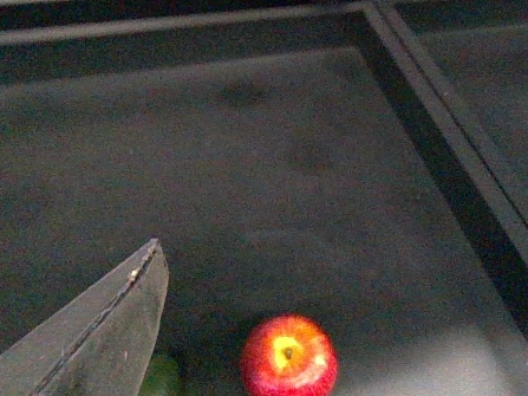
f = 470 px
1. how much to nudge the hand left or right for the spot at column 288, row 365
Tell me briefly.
2.6 centimeters left, more or less.
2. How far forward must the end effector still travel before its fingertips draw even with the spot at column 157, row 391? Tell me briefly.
13.8 centimeters forward.
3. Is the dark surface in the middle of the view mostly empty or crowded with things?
It is mostly empty.
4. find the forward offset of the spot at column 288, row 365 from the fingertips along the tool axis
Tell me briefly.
Estimated 15.6 centimeters.
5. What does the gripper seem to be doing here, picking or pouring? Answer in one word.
Picking
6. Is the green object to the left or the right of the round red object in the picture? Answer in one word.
Left
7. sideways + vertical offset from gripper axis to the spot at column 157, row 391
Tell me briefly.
Shift it 12.5 centimeters left and 27.1 centimeters down.
